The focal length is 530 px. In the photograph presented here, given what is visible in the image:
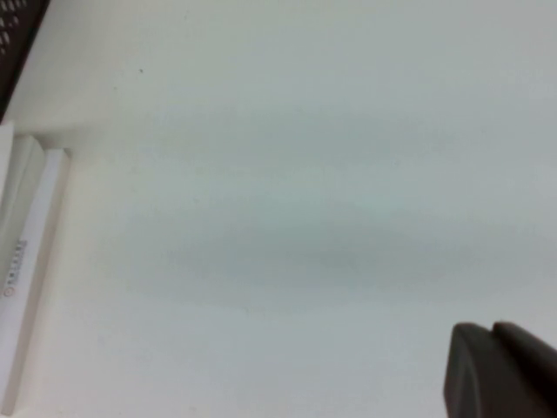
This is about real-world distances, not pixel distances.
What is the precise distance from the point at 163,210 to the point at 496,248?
0.229 m

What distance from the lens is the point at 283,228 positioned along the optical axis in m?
0.364

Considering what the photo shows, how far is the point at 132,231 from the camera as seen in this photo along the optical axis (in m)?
0.364

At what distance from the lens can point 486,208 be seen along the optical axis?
372 millimetres

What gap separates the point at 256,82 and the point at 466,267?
0.218 m

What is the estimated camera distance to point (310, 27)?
0.464 meters

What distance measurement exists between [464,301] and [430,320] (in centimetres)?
2.7

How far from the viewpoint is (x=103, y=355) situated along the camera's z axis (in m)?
0.322

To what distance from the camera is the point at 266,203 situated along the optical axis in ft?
1.230

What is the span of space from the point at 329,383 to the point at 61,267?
0.188 m

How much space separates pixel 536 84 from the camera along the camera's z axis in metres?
0.430

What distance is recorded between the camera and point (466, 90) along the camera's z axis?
427 millimetres

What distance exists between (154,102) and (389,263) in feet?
0.730

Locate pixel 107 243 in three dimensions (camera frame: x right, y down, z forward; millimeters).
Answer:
(-114, 16, 359)

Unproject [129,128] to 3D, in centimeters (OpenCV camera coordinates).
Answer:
(-11.3, -7.1, 40.8)

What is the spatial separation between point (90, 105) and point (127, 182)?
0.082 metres

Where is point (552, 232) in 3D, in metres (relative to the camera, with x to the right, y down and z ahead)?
(0.188, 0.009, 0.363)

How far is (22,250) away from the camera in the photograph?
336 millimetres
